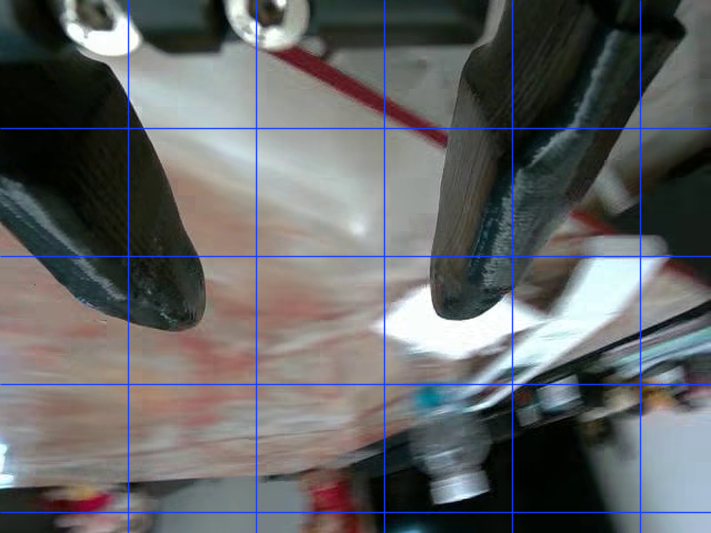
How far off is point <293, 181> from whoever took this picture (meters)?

0.225m

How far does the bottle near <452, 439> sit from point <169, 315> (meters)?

0.348m

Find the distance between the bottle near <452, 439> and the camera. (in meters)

0.383m

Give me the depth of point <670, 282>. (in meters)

0.407m

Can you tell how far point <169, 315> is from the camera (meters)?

0.083m

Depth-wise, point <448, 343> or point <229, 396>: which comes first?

point <448, 343>

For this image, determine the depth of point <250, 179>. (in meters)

0.219m

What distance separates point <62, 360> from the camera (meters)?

0.358m

